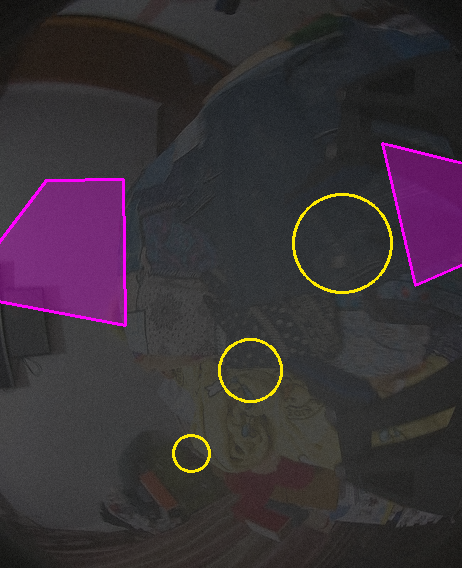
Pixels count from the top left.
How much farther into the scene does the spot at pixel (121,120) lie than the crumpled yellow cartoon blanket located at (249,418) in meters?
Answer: 1.041
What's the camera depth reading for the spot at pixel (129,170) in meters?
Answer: 1.470
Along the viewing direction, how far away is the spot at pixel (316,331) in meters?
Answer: 0.308
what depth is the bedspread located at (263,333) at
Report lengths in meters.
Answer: 0.376
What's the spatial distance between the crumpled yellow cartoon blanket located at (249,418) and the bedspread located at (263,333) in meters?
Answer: 0.180
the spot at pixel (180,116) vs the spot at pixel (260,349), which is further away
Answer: spot at pixel (180,116)
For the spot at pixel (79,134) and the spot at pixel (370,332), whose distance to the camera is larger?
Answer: spot at pixel (79,134)
